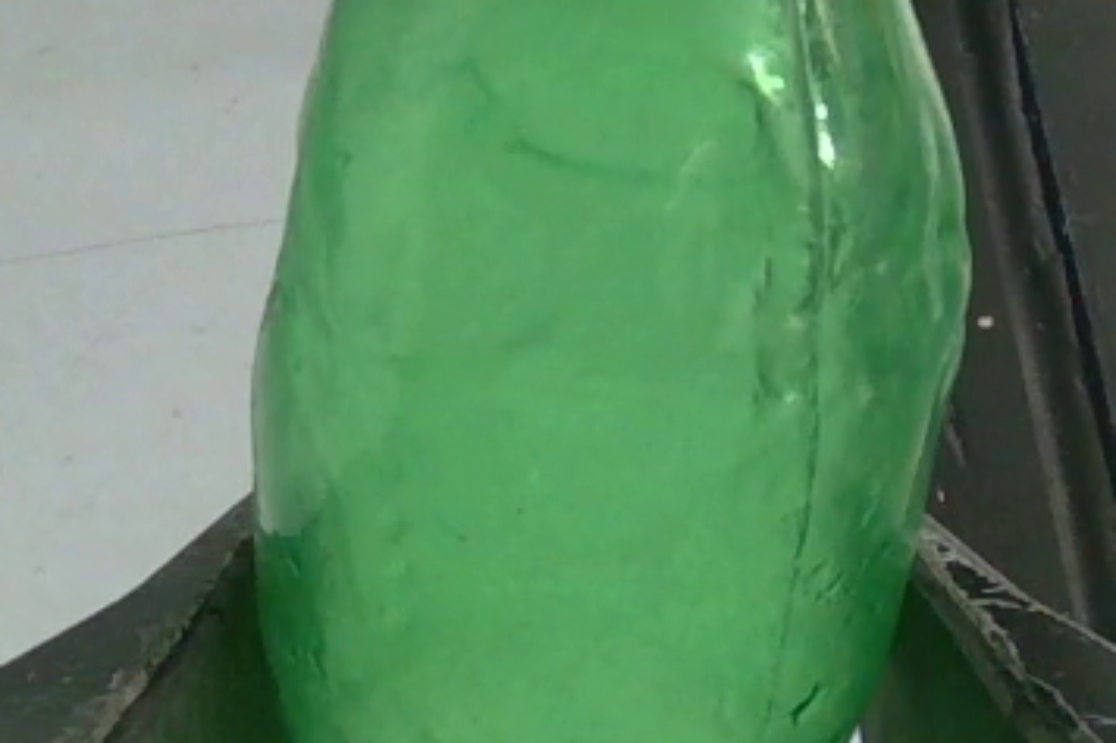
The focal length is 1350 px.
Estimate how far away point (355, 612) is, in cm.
10.2
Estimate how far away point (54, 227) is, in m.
0.394
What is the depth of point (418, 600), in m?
0.099
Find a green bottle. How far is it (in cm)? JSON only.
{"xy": [619, 308], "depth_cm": 9.0}
